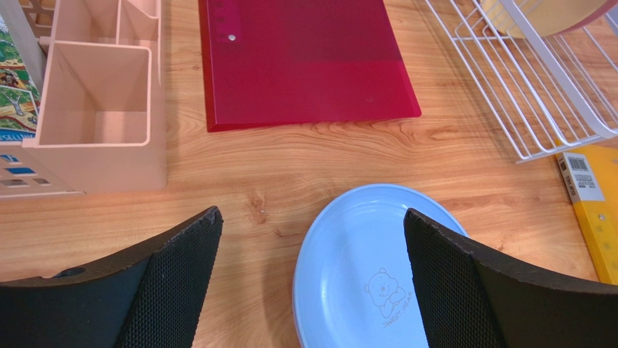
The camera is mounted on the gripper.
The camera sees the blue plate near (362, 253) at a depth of 29.1cm.
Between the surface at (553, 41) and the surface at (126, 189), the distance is 72.4cm.
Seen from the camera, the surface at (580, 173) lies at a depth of 42.5cm.
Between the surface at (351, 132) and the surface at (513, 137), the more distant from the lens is the surface at (513, 137).
